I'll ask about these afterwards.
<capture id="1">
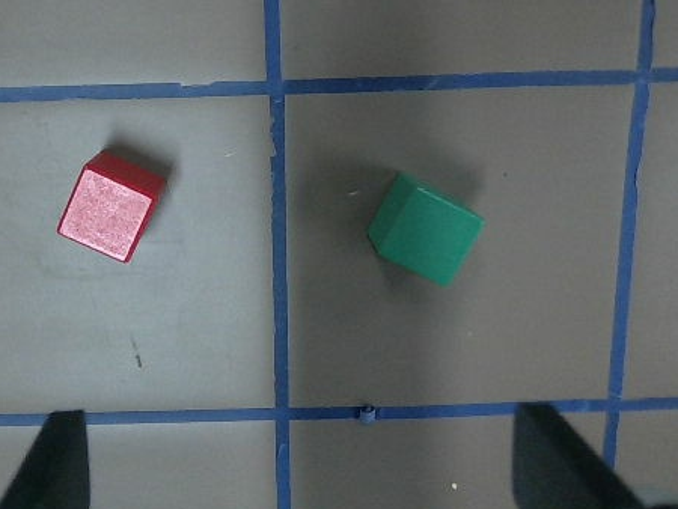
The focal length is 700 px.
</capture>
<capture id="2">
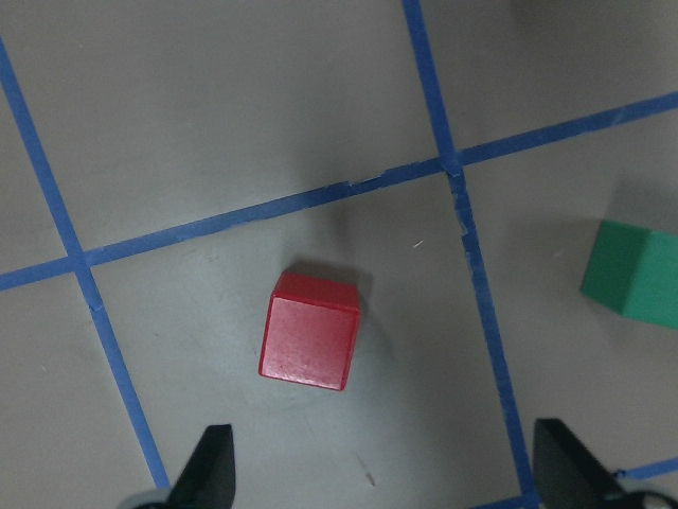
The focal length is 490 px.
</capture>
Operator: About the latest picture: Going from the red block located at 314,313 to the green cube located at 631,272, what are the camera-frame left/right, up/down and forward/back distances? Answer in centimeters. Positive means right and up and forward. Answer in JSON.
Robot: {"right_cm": 17.0, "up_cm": 2.1, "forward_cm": 0.5}
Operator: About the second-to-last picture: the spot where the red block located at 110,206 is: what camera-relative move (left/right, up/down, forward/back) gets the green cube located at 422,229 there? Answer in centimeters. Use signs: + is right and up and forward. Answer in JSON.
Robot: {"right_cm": -19.1, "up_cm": 1.4, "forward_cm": -0.3}
